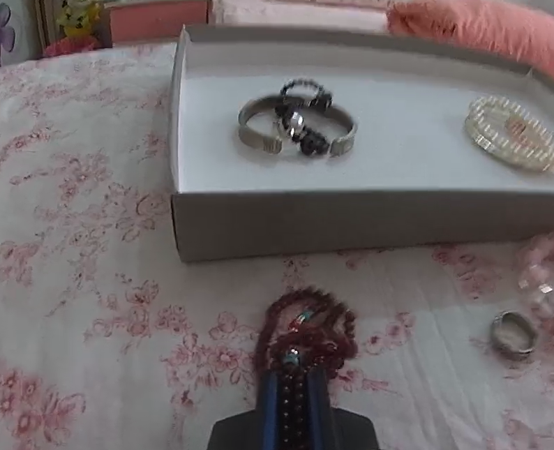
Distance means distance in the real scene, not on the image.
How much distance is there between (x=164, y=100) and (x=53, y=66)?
0.146 meters

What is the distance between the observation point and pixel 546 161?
0.808 ft

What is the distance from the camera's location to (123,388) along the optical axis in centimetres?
12.5

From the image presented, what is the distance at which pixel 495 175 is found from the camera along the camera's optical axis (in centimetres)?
23.5

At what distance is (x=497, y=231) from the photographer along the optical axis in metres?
0.183

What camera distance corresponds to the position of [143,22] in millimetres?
1674

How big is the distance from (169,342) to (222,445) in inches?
2.51

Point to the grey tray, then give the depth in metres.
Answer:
(418, 229), 0.174 metres

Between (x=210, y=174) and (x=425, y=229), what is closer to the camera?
(x=425, y=229)

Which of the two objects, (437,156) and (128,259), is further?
(437,156)

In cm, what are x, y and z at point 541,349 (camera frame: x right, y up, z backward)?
(10.9, -4.9, -14.7)

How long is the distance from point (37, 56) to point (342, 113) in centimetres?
213.4

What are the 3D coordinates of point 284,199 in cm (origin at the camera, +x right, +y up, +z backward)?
(0.3, 0.9, -15.0)

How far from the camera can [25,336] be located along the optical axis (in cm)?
13.5

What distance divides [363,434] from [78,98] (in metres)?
0.284

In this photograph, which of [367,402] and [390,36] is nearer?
[367,402]

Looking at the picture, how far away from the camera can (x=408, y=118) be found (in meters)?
0.273

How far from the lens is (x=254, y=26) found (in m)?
0.301
